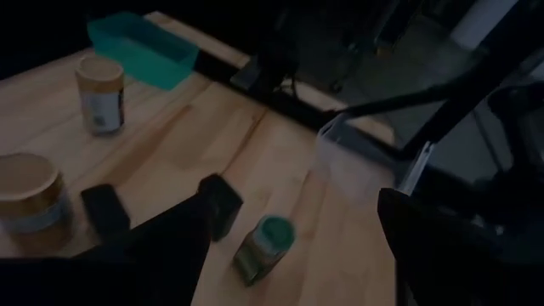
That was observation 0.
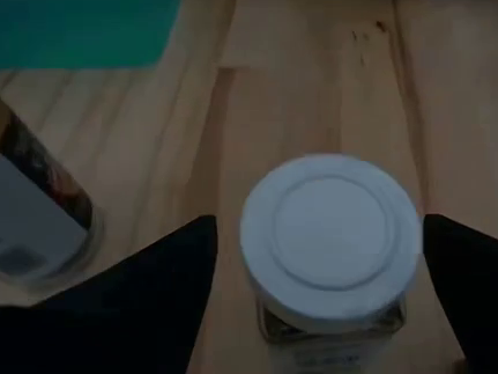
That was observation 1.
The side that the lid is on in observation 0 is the left.
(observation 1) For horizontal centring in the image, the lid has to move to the left.
